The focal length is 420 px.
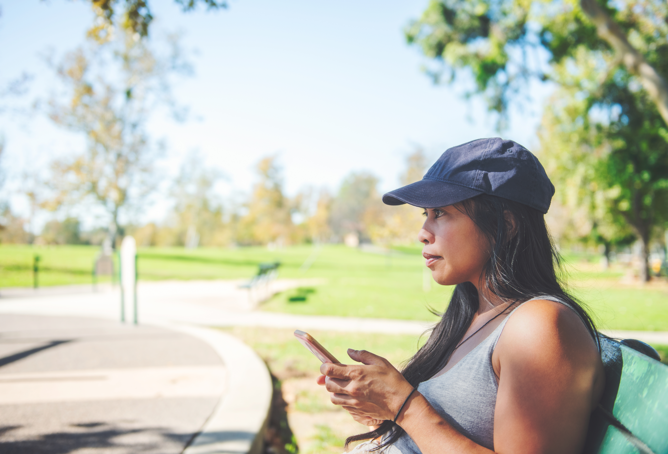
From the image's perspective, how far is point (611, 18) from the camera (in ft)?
22.3

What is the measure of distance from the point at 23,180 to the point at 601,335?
27.1m

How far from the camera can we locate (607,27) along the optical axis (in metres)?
5.74

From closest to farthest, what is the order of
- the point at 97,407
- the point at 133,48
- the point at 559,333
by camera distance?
the point at 559,333
the point at 97,407
the point at 133,48

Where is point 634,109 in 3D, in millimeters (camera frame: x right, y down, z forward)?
(9019, -3517, 12461)

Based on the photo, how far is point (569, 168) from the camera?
1802 cm

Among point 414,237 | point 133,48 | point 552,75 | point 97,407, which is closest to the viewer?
point 97,407

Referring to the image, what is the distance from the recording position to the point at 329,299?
11539 mm

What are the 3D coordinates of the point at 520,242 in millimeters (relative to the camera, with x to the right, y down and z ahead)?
(607, 51, 1353)

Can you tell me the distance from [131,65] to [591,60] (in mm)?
24258

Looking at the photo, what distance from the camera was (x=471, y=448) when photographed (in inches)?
46.3

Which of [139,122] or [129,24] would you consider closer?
[129,24]

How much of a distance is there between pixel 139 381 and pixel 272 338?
8.40ft

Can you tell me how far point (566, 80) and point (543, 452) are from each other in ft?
45.8

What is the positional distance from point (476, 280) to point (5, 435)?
12.0 ft

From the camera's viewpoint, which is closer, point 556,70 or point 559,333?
point 559,333

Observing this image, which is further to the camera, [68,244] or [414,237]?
[68,244]

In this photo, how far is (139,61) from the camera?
25266mm

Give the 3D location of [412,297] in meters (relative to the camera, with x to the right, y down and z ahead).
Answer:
(2.36, 2.11, 12.47)

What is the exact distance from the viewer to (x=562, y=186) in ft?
62.4

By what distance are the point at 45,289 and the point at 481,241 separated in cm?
1510

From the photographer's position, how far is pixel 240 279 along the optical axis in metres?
18.3

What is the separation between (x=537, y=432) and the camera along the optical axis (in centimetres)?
103
